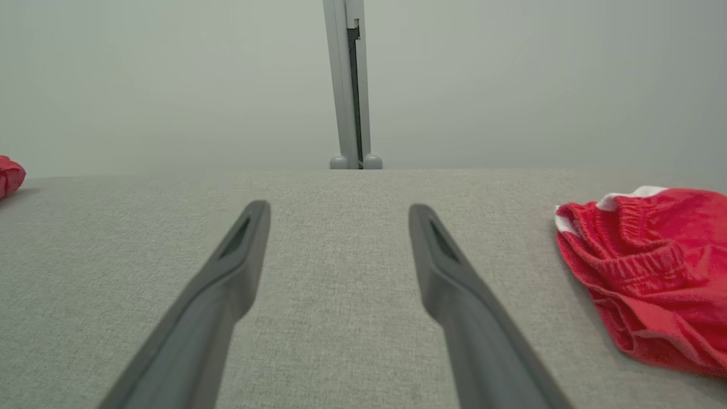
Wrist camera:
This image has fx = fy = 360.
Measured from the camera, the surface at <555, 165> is 0.688 m away.
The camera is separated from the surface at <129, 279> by 0.286 m.
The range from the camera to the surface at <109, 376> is 0.215 m.
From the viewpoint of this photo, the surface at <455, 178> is 0.407 m away.
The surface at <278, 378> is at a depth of 0.209 m.
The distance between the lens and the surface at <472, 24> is 0.581 m.
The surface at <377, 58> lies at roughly 0.630 m from the camera.
